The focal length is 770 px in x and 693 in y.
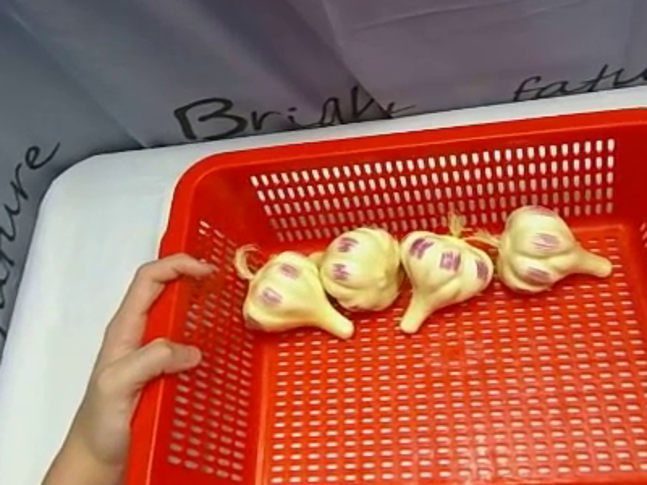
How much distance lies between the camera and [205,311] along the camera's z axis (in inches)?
20.59

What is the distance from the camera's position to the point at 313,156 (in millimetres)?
537

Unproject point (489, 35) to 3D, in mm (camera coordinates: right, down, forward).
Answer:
(122, -167, 540)

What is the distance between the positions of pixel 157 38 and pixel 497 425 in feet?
1.225

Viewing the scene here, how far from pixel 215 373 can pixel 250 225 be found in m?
0.120

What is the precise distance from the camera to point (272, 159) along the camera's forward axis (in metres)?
0.542

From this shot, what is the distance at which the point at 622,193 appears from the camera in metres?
0.532

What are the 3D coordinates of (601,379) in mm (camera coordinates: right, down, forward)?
(179, 96, 515)

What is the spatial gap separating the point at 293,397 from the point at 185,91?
273 millimetres

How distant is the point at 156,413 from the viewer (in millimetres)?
468

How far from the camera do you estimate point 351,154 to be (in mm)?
534

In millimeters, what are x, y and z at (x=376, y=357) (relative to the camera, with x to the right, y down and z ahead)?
(37, 86, 557)

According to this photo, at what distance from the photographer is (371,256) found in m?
0.531

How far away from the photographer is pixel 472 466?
0.510 metres

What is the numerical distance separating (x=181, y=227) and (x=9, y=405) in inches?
8.76

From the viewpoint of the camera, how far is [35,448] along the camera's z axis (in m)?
0.593

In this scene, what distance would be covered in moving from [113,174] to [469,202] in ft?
1.076
